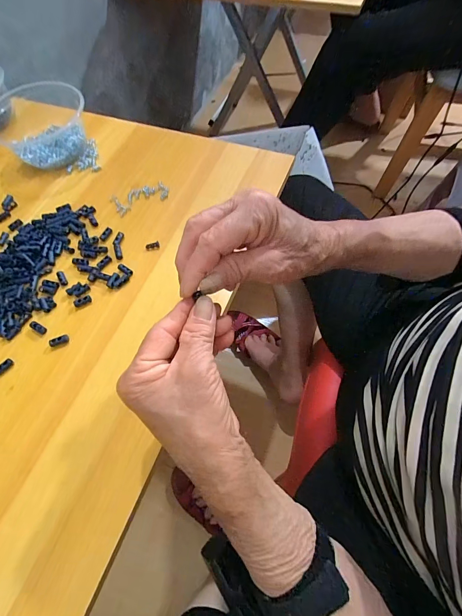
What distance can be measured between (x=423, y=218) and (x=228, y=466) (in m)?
0.281

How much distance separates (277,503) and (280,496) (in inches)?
0.47

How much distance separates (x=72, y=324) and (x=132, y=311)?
2.53 inches

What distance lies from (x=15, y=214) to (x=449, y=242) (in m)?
0.512

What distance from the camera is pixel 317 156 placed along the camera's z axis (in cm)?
75.6

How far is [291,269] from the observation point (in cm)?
22.8

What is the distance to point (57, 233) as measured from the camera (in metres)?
0.388

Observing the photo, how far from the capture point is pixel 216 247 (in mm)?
209

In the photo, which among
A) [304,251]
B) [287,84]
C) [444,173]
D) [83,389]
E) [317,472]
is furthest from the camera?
[287,84]

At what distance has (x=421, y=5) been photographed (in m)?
0.664

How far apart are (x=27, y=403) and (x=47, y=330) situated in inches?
3.00

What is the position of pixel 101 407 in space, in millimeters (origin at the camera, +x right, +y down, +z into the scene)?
(-124, 96, 295)

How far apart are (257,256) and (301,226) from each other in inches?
1.57

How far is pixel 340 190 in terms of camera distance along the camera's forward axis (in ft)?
3.468

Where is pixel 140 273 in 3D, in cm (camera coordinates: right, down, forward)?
(-10.7, -4.1, 36.1)

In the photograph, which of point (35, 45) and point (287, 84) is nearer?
point (35, 45)

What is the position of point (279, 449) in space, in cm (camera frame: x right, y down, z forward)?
(11.5, 33.4, 72.7)

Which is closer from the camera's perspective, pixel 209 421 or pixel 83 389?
pixel 209 421

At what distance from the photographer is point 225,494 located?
189mm

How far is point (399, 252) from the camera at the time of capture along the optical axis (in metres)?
0.275

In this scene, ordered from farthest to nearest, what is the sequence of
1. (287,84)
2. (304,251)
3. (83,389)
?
(287,84)
(83,389)
(304,251)

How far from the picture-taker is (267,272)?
223 mm

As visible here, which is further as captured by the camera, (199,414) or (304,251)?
(304,251)
